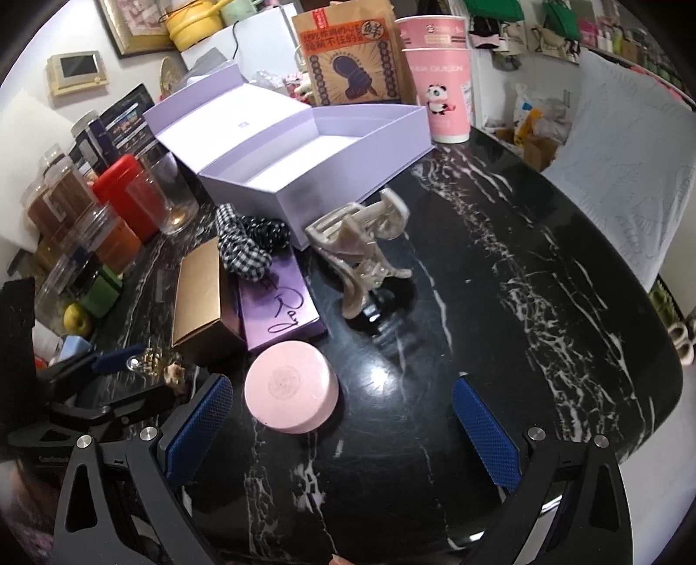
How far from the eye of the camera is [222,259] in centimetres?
17.9

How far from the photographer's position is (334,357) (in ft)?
0.518

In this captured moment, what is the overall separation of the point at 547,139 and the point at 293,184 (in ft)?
6.294

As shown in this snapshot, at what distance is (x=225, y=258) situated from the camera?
174 millimetres

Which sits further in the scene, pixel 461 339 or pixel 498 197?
pixel 498 197

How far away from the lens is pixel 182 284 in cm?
18.5

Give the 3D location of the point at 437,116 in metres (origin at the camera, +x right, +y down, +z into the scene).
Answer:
(0.118, -0.226, 0.264)

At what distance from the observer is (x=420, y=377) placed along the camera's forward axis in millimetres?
136

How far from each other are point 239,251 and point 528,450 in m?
0.189

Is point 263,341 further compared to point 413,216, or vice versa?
point 413,216

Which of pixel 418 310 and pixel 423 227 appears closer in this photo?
pixel 418 310

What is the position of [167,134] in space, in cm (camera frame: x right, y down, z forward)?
(-32.5, -30.1, 34.8)

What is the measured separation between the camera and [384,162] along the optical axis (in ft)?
0.800

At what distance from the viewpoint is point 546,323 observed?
129 mm

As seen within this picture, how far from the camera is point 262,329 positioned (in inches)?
6.50

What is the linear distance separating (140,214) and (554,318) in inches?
21.14

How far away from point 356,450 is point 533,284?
0.153m

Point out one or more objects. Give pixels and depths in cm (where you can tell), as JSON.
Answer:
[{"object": "covered chair", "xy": [630, 152]}, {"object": "brown paper bag", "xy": [348, 56]}, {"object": "red canister", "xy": [131, 195]}, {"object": "glass", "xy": [174, 199]}, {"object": "open lilac box", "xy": [312, 152], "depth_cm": 36.2}, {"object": "purple flat box", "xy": [279, 304], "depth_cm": 17.3}]
